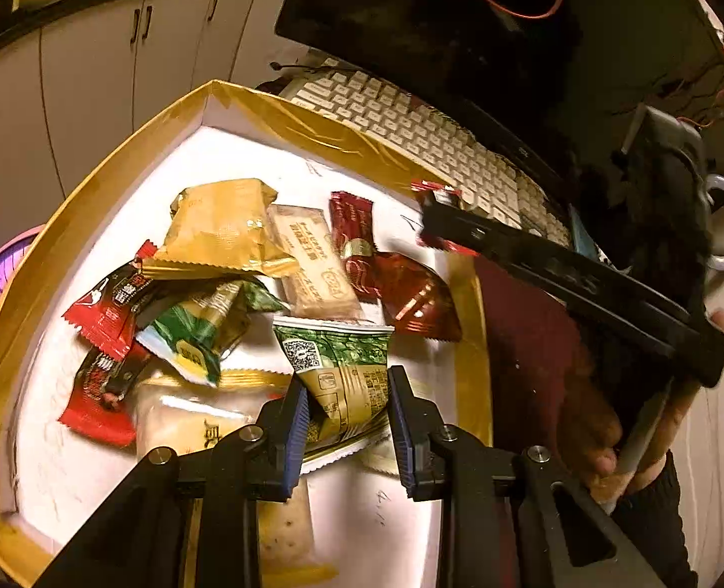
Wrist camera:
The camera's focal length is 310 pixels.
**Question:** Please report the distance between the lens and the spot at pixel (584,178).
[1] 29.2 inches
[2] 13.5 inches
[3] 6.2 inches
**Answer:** 2

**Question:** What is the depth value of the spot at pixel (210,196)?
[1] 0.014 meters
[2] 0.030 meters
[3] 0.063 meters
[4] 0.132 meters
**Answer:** 4

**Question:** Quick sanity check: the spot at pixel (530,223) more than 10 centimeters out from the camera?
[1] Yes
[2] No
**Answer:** 1

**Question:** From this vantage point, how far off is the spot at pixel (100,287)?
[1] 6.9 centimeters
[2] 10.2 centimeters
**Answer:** 2

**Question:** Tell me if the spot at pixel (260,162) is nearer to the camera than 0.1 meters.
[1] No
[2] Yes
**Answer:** 1

